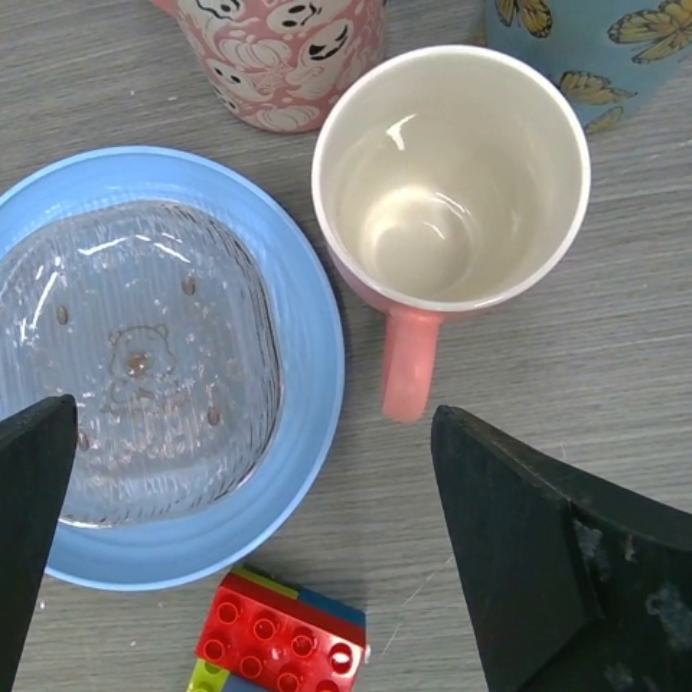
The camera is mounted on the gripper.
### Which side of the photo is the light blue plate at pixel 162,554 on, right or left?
left

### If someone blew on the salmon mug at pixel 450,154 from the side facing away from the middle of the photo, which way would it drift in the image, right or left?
left

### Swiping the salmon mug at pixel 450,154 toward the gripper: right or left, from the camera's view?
left

